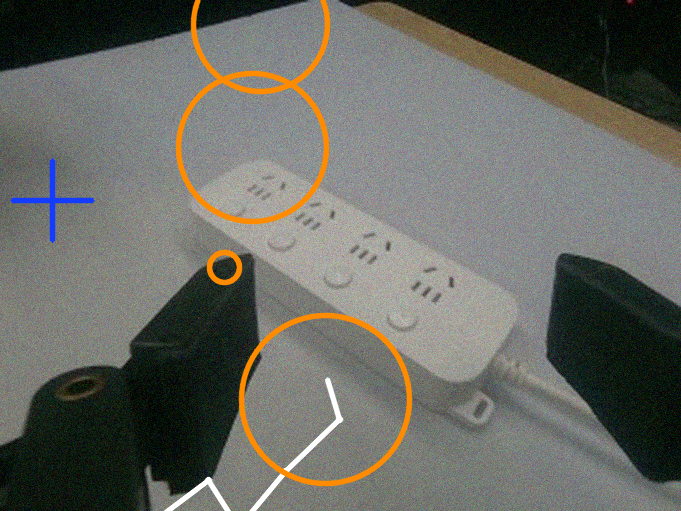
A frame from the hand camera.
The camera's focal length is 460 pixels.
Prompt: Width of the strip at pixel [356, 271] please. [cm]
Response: 7.4

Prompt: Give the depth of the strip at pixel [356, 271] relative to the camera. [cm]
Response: 25.3

